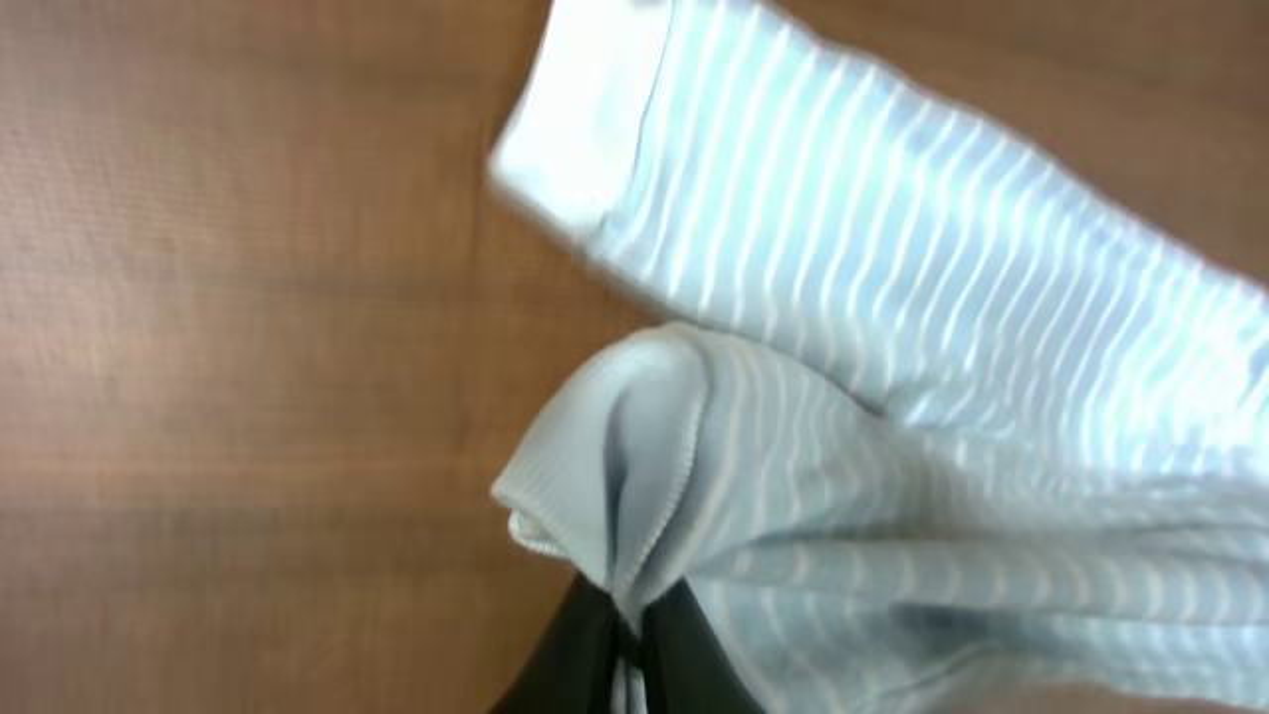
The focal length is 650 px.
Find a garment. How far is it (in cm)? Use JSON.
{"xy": [926, 447], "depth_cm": 20.0}
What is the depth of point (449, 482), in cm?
16.1
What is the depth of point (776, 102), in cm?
18.0
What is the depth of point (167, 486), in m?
0.143
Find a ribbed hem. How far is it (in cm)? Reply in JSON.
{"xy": [562, 165], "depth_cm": 16.8}
